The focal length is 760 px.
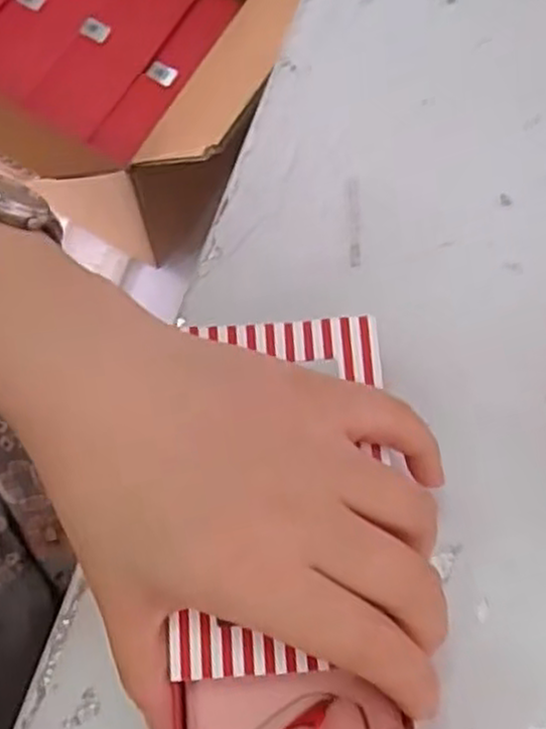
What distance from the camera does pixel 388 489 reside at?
0.759ft

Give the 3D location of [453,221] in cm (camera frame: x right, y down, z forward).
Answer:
(7.3, -5.8, 31.0)

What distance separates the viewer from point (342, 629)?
8.21 inches

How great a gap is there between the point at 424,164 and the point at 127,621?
8.44 inches

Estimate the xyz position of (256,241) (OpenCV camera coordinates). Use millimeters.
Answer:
(-7, -49, 308)

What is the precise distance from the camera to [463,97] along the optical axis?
329 mm

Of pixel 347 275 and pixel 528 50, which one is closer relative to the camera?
pixel 347 275

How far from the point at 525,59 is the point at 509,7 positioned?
1.04 inches

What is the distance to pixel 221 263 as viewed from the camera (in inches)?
12.02

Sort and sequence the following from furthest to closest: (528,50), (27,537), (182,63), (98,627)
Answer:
(182,63) → (27,537) → (528,50) → (98,627)

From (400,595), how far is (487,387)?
0.351ft

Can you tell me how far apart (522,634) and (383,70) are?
0.235 metres

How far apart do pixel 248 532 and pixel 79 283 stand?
0.302 ft

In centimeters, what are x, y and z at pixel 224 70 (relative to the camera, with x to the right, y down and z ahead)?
(-3.8, -23.0, 60.9)

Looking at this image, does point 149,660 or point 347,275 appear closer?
point 149,660

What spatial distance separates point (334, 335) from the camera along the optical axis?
0.856 feet

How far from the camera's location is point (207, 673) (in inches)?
8.94

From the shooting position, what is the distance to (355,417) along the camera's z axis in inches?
9.31

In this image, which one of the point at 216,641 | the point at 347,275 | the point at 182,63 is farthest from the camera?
the point at 182,63

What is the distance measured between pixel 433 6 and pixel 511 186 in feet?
0.291

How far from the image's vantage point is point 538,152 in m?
0.323

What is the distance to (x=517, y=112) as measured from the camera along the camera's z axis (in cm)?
33.0

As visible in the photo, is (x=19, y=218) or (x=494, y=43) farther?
(x=494, y=43)
